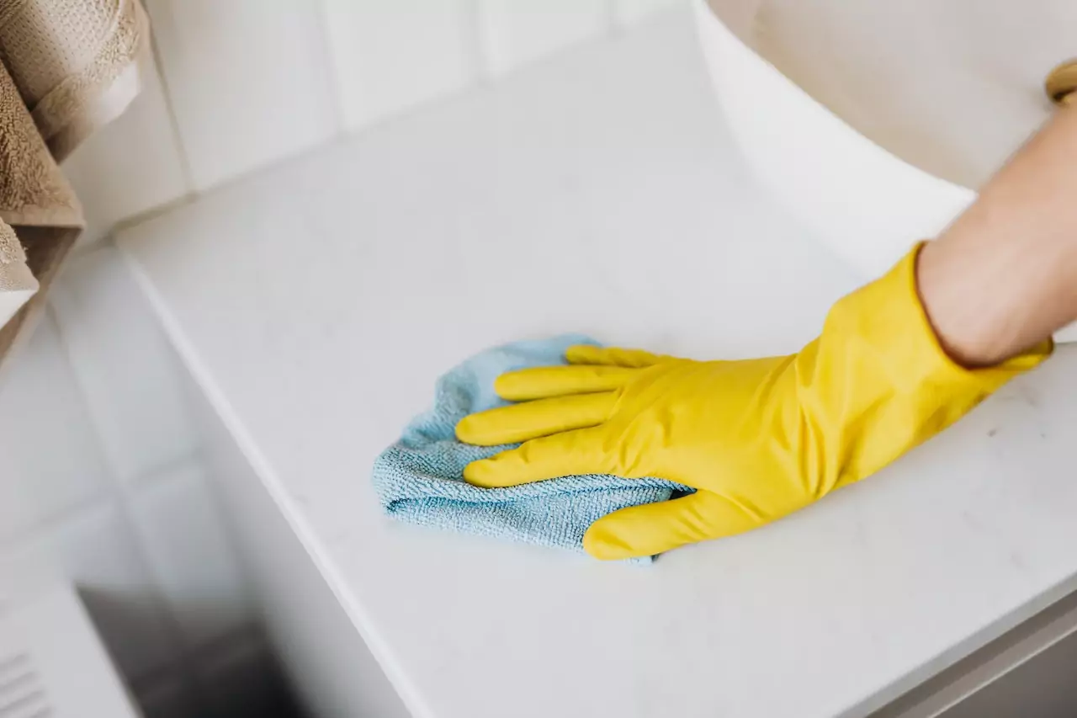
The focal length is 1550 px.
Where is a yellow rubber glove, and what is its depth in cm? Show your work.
Location: (737, 419)
Edge pixels: (465, 471), (1047, 355)
Size in the image = √((1047 − 465)² + (471 − 355)²) = 593 px
Real size ≈ 27.0 cm
Depth = focal length × real size / size in the image = 1550 × 27.0 / 593 = 70.6 cm
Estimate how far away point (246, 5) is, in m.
0.822
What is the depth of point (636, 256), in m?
0.850
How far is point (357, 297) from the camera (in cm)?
82.9
